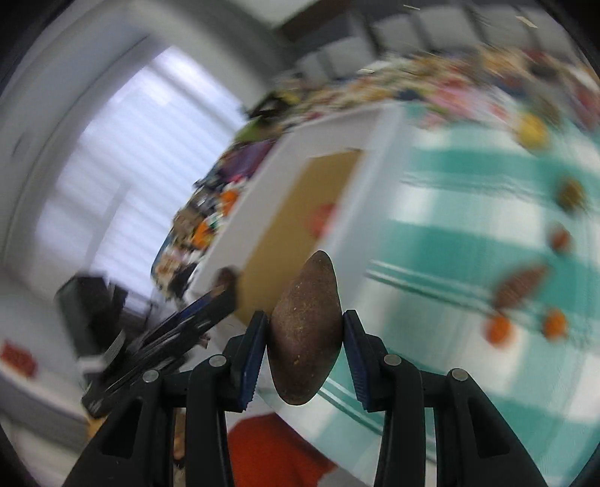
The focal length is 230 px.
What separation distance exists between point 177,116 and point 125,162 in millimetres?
832

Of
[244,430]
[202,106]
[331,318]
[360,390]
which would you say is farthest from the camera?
[202,106]

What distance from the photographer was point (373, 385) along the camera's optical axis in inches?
2.60

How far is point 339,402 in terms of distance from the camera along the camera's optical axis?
0.250 m

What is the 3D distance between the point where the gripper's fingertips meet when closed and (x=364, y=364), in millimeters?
58

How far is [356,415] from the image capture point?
22.8 cm

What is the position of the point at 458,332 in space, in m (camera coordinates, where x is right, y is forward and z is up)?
(0.174, 0.205, -0.085)

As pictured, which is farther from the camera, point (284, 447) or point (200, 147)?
point (200, 147)

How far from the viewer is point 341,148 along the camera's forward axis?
18.98 inches

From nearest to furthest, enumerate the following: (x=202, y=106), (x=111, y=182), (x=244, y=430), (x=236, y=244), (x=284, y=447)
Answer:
(x=284, y=447) → (x=244, y=430) → (x=236, y=244) → (x=111, y=182) → (x=202, y=106)

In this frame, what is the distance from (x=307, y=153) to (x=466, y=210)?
42.0cm

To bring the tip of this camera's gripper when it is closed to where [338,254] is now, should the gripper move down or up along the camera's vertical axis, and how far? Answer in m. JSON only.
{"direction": "up", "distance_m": 0.039}

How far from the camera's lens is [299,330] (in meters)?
0.101

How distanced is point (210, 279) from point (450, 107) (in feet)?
1.976

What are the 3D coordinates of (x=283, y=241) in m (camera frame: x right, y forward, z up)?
(-0.041, 0.473, 0.033)

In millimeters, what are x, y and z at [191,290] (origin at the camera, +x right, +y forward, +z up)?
(-231, 433, -69)

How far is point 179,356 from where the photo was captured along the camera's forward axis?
0.454 ft

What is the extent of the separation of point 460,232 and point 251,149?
1223 mm

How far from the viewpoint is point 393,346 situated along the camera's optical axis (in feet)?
0.814

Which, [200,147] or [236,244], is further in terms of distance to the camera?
[200,147]

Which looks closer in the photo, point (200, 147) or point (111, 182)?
point (111, 182)

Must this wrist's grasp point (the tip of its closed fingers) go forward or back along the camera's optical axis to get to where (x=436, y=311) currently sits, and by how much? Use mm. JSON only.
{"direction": "forward", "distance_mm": 105}

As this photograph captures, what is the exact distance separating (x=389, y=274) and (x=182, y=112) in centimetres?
302.9

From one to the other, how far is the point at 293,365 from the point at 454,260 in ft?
0.818

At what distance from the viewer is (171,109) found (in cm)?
202.5

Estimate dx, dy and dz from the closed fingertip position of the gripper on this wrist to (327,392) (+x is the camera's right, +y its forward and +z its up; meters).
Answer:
(0.032, 0.138, -0.143)

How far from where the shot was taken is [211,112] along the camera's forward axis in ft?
7.799
